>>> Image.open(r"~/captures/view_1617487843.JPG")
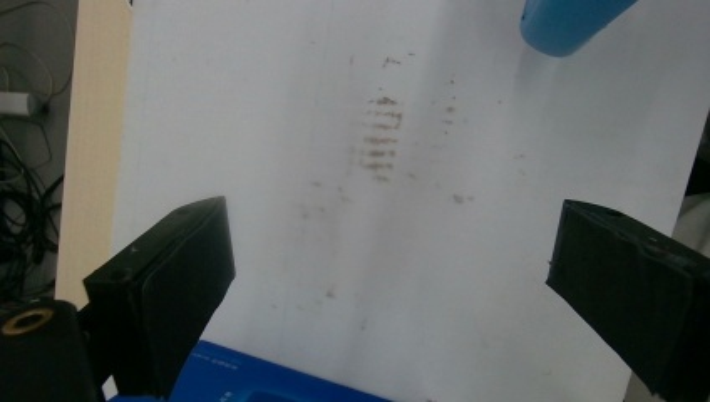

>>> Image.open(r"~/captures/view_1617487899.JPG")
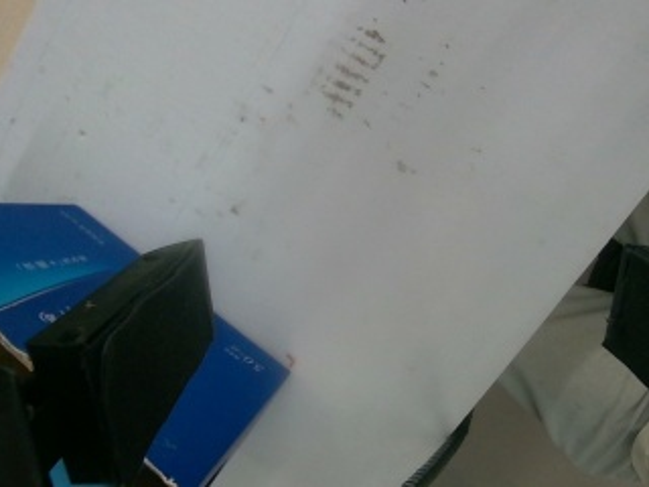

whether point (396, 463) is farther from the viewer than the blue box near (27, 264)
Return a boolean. true
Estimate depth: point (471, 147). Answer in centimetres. 33.3 centimetres or so.
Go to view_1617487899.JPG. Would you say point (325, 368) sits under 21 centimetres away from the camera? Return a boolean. false
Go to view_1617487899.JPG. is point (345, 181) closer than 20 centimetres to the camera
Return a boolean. false
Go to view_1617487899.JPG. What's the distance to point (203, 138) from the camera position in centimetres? Its depth is about 37.9 centimetres.
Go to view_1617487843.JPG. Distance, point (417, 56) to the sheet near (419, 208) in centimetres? It's about 13.0 centimetres.
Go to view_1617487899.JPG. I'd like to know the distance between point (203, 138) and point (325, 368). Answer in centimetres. Best guess: 22.0 centimetres.
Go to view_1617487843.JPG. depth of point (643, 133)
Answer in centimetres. The camera is 27.7 centimetres from point (643, 133).
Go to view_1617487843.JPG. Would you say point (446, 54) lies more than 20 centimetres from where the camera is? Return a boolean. true
